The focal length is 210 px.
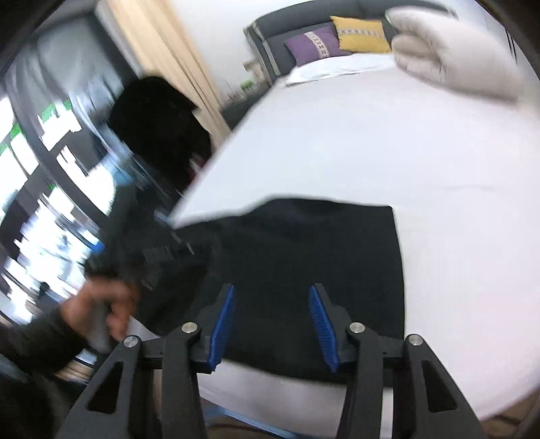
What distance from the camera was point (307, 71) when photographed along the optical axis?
105.1 centimetres

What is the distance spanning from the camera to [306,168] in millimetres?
389

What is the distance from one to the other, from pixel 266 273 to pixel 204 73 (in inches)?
88.59

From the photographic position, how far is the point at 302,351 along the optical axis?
0.188 metres

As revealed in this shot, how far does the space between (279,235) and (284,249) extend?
0.027 metres

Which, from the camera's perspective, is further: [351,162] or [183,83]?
[183,83]

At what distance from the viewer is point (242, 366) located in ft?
0.664

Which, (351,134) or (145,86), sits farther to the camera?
(145,86)

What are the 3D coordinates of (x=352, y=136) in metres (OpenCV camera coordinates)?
(0.187, -0.226, 0.407)

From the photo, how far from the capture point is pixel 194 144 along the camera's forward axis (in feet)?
4.336

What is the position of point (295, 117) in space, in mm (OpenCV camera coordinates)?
(87, -396, 612)

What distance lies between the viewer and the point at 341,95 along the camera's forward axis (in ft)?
2.032

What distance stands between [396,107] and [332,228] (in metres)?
0.477

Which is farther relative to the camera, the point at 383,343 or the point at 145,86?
the point at 145,86

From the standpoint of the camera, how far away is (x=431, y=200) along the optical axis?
0.226 m

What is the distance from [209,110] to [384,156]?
1848mm

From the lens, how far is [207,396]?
192 millimetres

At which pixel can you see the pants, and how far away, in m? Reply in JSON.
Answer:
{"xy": [304, 257], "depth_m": 0.259}
